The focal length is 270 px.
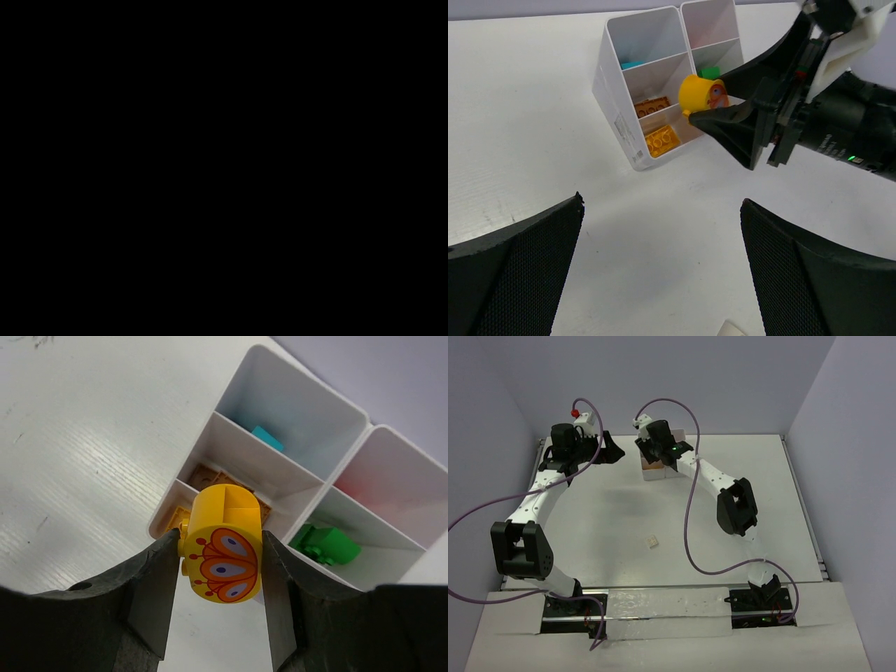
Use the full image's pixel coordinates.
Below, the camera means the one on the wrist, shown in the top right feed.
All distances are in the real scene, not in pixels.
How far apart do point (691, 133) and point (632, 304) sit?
24.4 centimetres

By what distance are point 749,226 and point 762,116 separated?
0.07 meters

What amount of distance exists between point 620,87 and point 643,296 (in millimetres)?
263

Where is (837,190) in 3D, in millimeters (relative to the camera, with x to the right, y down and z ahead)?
(339, 41, 555)

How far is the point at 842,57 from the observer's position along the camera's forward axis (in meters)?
0.14

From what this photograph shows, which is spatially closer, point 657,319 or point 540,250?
point 540,250

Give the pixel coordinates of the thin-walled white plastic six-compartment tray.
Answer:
(616, 98)

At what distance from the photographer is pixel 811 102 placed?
16.8cm

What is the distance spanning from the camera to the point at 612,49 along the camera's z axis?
0.28 meters

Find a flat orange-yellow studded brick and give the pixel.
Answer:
(661, 140)

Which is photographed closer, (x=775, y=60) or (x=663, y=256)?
(x=775, y=60)

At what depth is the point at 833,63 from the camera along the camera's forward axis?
146 millimetres

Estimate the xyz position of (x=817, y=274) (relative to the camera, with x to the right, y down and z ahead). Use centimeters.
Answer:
(3.8, 2.7, 7.0)

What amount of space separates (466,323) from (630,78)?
0.956 ft

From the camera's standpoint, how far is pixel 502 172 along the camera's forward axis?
12.84 inches

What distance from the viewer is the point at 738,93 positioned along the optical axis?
27.2 centimetres

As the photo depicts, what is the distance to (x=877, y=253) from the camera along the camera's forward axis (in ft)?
1.84

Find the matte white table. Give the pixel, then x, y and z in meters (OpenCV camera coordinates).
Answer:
(519, 105), at (-0.197, -0.083, 0.351)

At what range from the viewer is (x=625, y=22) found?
297mm

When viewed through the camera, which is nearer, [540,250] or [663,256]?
[540,250]
